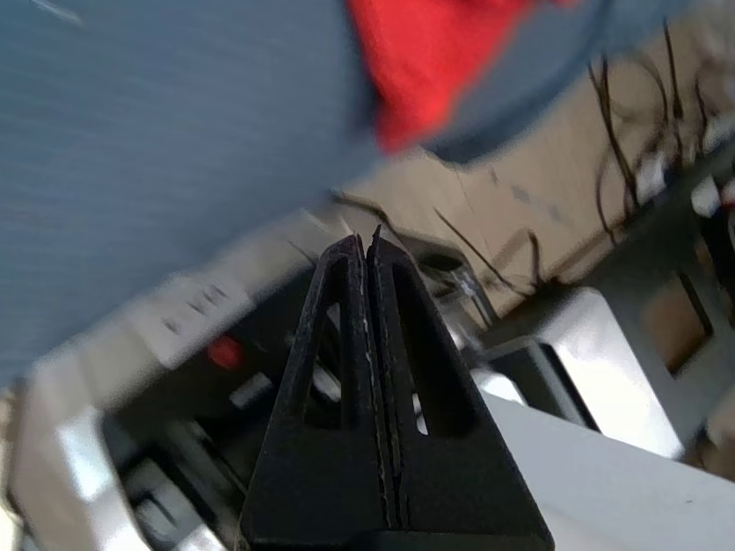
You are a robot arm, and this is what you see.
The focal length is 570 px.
Query: Which is closer: the point at (536, 269), the point at (107, 390)?
Result: the point at (107, 390)
Query: what is distance of the point at (661, 85) to the camera
Result: 1.267 metres
Query: Not the pixel distance, the real one: how far is the point at (154, 409) from the point at (536, 269)?
Result: 0.849 metres
Query: Range to the point at (491, 175)?
Result: 1.089 metres
Query: How long would a straight line from the point at (611, 140) to the point at (107, 390) be?
Result: 1.104 metres
Query: Is the point at (614, 92) less than 2 metres from the camera?
Result: yes
Query: Report the depth value at the point at (611, 140).
Result: 1.241 metres
